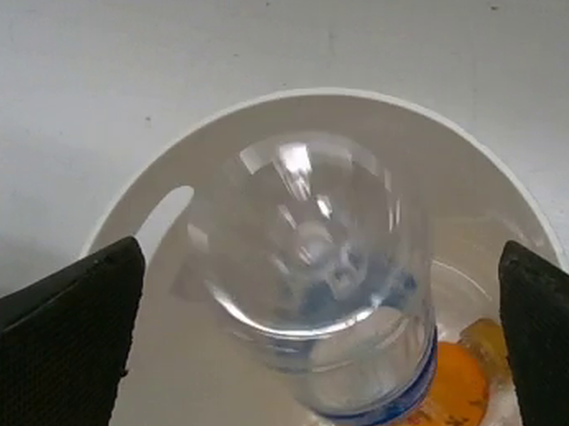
Q1. Length of the straight line joining pixel x=489, y=76 and pixel x=405, y=20? Use cm.
A1. 8.6

Q2. Length of the straight line joining pixel x=382, y=58 and pixel x=477, y=15? Use cm.
A2. 8.3

Q3. Length of the straight line joining pixel x=211, y=28 and pixel x=250, y=43? Use cm.
A3. 4.4

Q4. Need depth of pixel x=382, y=58 from the camera. Use cm.
A4. 51.2

Q5. Report the depth value at pixel x=477, y=15. Use cm.
A5. 49.3

Q6. How far away does pixel x=489, y=76 sit from the point where this was shot? Use cm.
A6. 47.7

Q7. How much distance separates the camera from pixel x=405, y=20? Use cm.
A7. 51.4

Q8. Find the depth of pixel x=211, y=28. Use cm.
A8. 57.5

